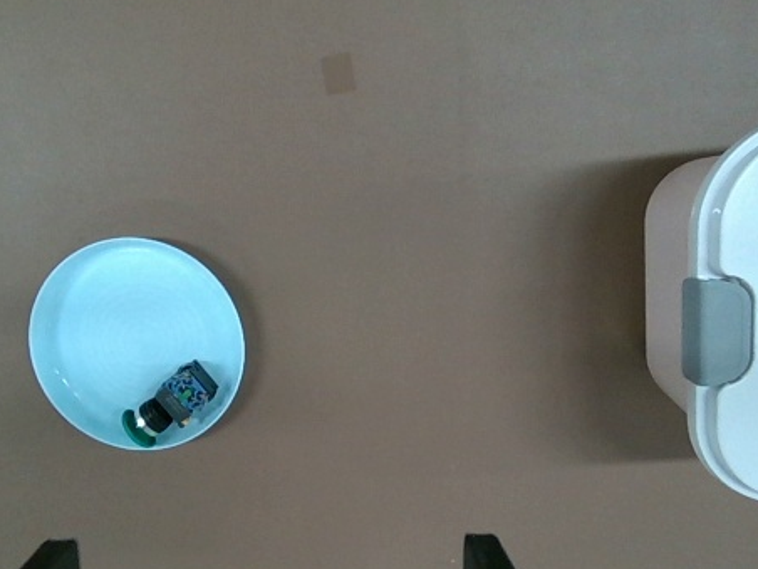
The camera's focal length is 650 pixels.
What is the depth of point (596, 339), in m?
0.539
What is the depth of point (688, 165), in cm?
48.4
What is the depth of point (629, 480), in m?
0.560
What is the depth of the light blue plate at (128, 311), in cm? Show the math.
Actual size ≈ 18.7 cm
Opposite edges: (29, 344), (244, 344)
Size in the image = 244 - 29 = 215 px
Distance from the camera = focal length × actual size / size in the image = 650 × 18.7 / 215 = 56.5 cm
